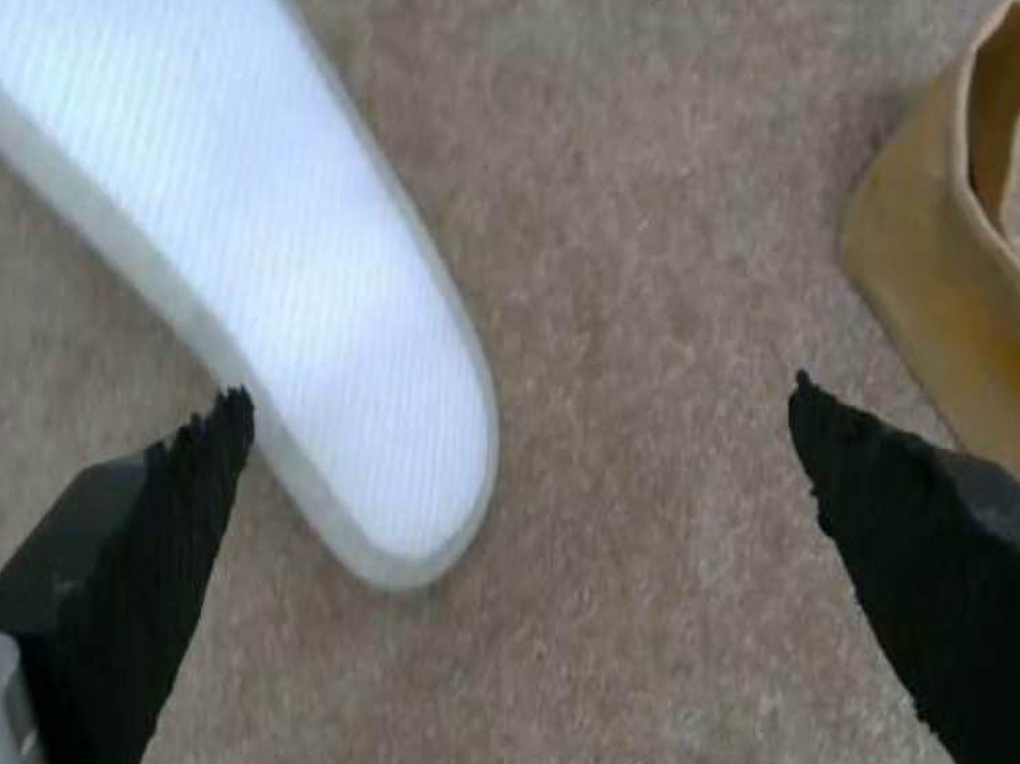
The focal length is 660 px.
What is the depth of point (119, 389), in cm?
22.3
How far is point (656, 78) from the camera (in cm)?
29.7
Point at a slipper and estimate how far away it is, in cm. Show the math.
Location: (266, 266)
Opposite edges: (110, 266), (335, 74)
Span in pixels = sqrt((335 - 110)^2 + (266 - 74)^2) = 296 px
Physical span ≈ 9.4 cm
Distance from the camera = focal length * physical span / span in pixels = 660 * 9.4 / 296 = 21.0 cm
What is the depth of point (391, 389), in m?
0.214
